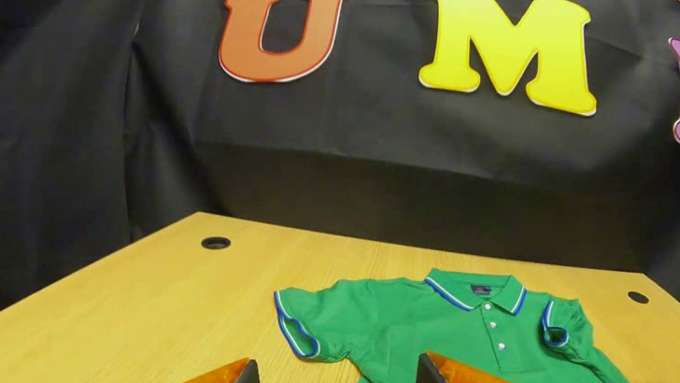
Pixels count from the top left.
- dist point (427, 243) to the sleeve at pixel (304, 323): 0.341 meters
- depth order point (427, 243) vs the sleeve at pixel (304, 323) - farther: point (427, 243)
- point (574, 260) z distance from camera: 0.505 meters
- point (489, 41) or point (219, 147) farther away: point (219, 147)
